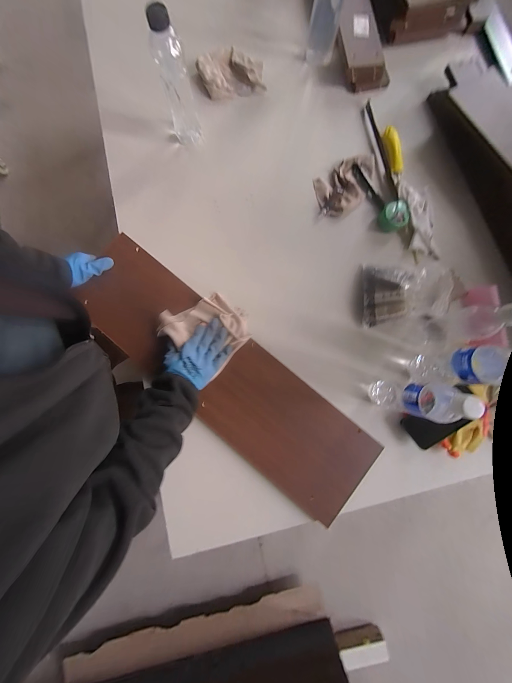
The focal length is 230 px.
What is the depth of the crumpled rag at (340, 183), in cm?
61.3
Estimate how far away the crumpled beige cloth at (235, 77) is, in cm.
64.4
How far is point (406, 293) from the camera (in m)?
0.491
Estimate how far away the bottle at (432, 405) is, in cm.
43.4
